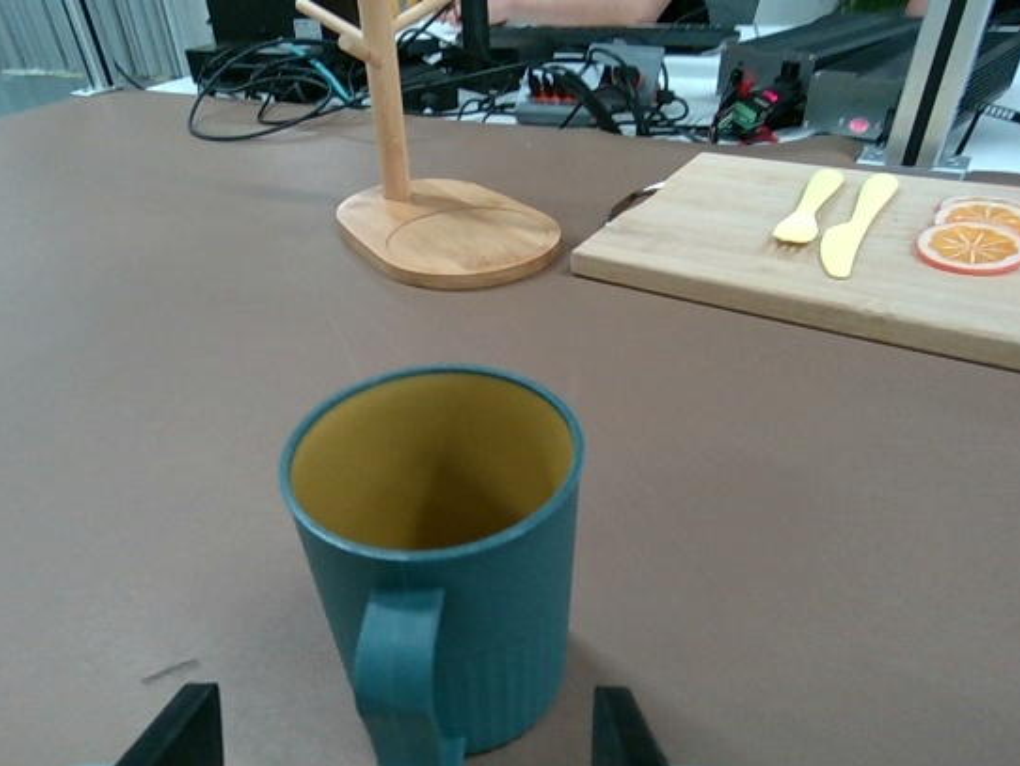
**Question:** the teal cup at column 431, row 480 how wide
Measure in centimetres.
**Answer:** 7.1 cm

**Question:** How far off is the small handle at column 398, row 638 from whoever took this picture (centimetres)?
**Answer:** 16.6 cm

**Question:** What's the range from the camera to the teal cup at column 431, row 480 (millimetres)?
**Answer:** 256 mm

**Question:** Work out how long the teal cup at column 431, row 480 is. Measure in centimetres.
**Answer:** 12.0 cm

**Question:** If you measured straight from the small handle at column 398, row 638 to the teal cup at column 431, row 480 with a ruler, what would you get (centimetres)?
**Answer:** 9.7 cm

